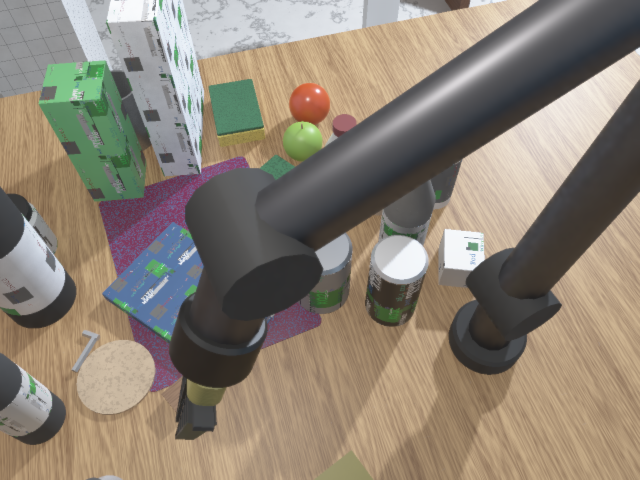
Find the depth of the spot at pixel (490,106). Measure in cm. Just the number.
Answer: 30.3
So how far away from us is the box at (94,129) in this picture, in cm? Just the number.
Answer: 71.5
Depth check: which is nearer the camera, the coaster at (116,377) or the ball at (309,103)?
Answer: coaster
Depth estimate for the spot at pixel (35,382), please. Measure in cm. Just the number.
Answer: 60.3
